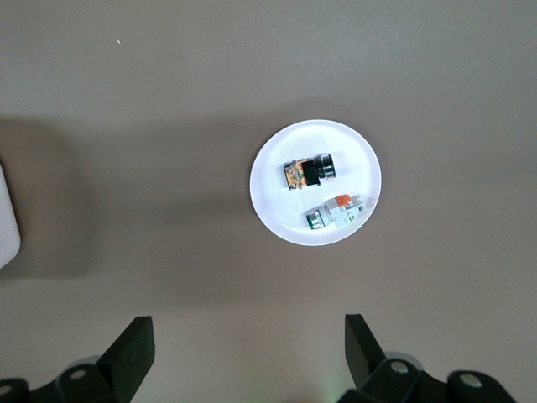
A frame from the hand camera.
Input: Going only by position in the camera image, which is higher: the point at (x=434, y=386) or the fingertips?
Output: the fingertips
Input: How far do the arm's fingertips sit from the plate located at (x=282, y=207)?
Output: 32.7 cm
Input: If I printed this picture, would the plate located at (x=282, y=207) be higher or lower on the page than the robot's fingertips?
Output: higher
